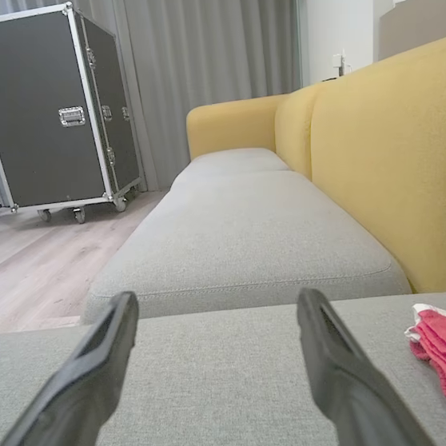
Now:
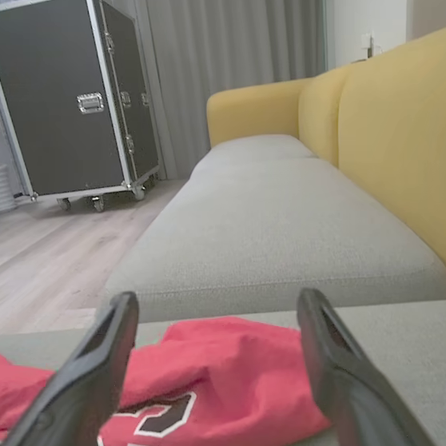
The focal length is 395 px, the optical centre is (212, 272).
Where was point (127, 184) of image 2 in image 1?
[108, 195]
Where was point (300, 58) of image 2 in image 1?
[277, 75]
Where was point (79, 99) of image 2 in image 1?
[60, 112]
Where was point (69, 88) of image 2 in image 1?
[50, 101]
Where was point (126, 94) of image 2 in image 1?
[107, 108]
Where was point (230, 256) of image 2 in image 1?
[207, 260]
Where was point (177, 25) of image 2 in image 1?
[157, 42]
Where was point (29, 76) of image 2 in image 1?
[10, 89]
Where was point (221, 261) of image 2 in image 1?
[199, 265]
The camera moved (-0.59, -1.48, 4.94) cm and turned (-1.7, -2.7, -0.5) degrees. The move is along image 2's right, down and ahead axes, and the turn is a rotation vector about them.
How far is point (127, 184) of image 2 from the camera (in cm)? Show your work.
In image 1: (108, 195)
Lens distortion: small
With the camera's turn undone = (108, 195) rotated by (1.7, 2.7, 0.5) degrees = (128, 183)
Disparity in x = 128 − 127 = 1 px, too small to triangulate
Estimated depth ≈ 257.8 cm
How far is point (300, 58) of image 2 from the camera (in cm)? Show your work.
In image 1: (277, 75)
Lens distortion: small
With the camera's turn undone = (277, 75) rotated by (1.7, 2.7, 0.5) degrees = (299, 59)
Disparity in x = 299 − 300 = -1 px, too small to triangulate
Estimated depth ≈ 317.0 cm
